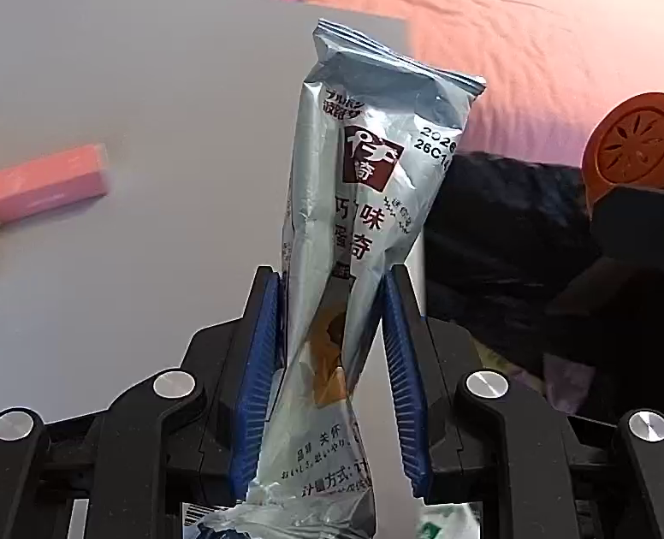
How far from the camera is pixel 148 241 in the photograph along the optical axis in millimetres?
243

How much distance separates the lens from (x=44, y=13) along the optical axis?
0.312 m

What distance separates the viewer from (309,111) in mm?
124

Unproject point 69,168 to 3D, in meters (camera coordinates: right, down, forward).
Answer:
(-0.129, -0.045, 0.233)

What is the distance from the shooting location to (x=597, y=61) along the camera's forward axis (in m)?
0.875

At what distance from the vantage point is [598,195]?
0.122 metres

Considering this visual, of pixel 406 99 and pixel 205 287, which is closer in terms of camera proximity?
pixel 406 99

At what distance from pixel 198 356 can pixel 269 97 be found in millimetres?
239

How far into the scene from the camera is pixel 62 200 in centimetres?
23.8

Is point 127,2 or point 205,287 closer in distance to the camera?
point 205,287

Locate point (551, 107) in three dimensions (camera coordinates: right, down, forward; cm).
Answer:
(37.2, -26.1, 80.2)

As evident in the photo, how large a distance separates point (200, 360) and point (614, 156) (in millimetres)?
109

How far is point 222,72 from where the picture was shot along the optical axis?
1.004 ft

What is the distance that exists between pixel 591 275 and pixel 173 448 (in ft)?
1.758

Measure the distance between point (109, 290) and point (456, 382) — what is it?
188 mm

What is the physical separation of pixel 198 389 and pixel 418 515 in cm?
15.7

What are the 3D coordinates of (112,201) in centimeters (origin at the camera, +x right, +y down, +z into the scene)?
(-11.1, -3.1, 25.0)

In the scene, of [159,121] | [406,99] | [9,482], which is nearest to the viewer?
[9,482]

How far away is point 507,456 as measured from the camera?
0.067m

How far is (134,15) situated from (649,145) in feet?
1.111

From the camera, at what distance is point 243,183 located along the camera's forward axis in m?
0.269

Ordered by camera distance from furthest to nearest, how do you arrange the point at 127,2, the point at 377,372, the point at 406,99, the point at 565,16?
the point at 565,16, the point at 127,2, the point at 377,372, the point at 406,99

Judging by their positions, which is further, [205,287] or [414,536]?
[205,287]
